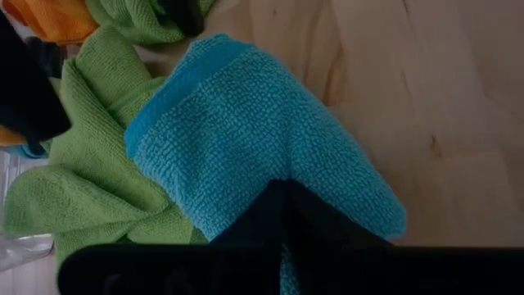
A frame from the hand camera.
1. How far should the end effector advance along its axis to be level with the orange towel at pixel 59,20? Reply in plain English.
16.2 cm or so.
2. What is the current distance between the fingertips and the blue cloth at pixel 233,129? Reply in plain English.
About 3.5 cm straight-line.
3. lateral delta fingertips to the orange towel at pixel 59,20
Reply in plain English.
Roughly 19.3 cm left for the orange towel at pixel 59,20.
